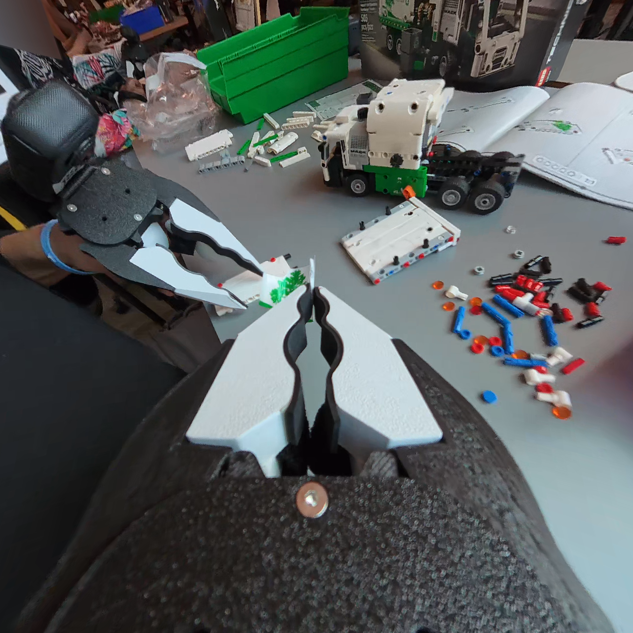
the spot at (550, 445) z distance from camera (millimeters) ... 160
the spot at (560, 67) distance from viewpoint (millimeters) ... 386
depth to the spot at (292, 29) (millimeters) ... 641
